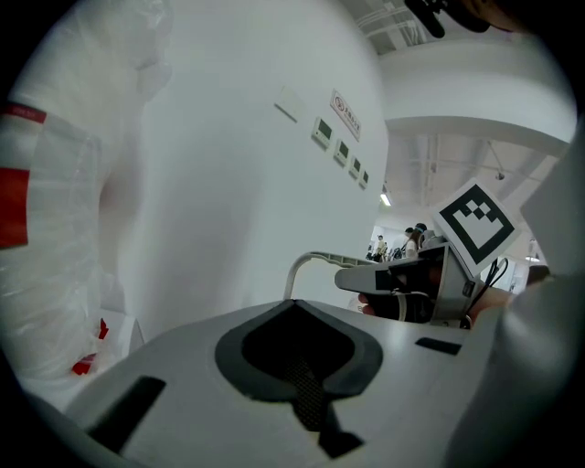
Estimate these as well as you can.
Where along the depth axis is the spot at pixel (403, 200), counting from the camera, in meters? roughly 3.956 meters
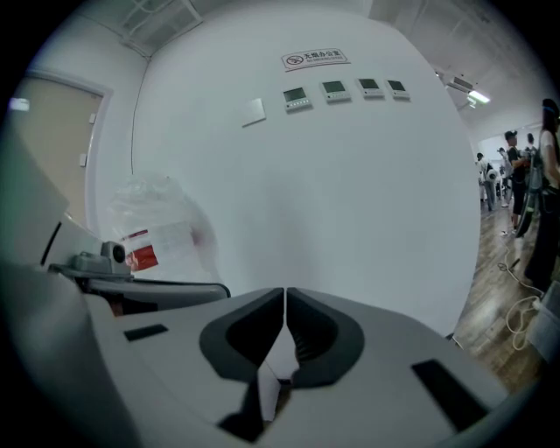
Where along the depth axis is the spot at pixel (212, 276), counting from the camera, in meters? roughly 0.477 meters
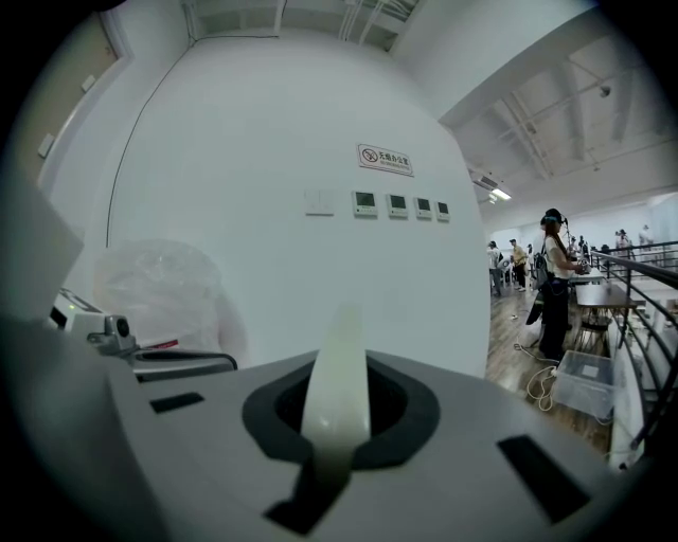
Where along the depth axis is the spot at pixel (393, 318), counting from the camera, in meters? roughly 0.523 meters
